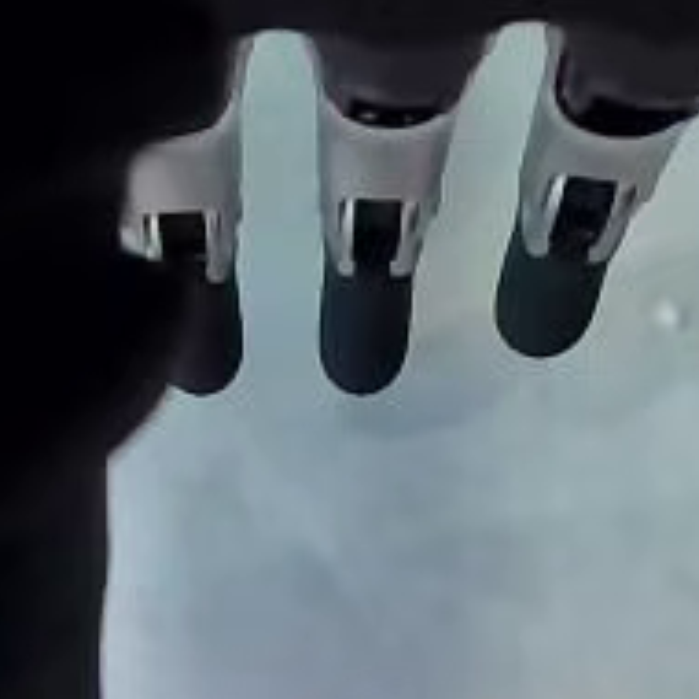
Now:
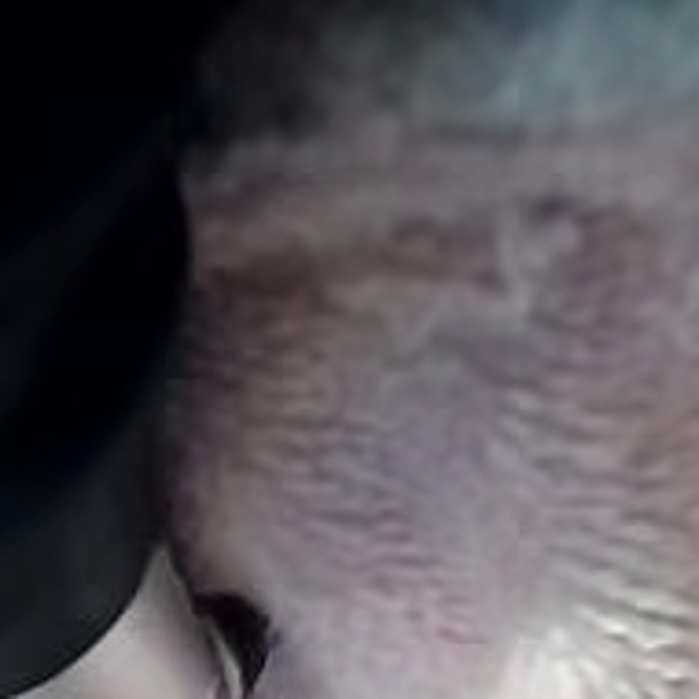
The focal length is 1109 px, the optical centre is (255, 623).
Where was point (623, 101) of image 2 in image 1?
out of view
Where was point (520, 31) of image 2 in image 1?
out of view
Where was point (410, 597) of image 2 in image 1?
out of view
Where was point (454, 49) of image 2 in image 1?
out of view
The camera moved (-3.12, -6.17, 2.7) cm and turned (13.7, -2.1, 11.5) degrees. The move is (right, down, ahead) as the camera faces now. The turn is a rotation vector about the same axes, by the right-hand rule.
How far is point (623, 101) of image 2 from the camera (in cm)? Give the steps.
Same point in image 1: out of view, so can't triangulate
Estimated depth ≈ 6.5 cm
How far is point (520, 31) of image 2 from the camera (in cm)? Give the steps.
Same point in image 1: out of view, so can't triangulate
Estimated depth ≈ 6.3 cm
